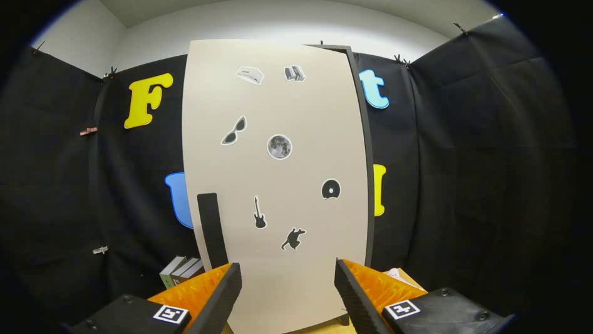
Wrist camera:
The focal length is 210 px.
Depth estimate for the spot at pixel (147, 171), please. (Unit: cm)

roughly 70.2cm

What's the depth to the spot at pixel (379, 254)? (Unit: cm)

roughly 110.3cm

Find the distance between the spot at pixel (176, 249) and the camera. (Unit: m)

roughly 0.703m

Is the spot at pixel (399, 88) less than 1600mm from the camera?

yes

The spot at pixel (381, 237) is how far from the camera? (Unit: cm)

roughly 109.1cm

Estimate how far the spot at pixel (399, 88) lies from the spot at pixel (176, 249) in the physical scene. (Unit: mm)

roughly 1529mm

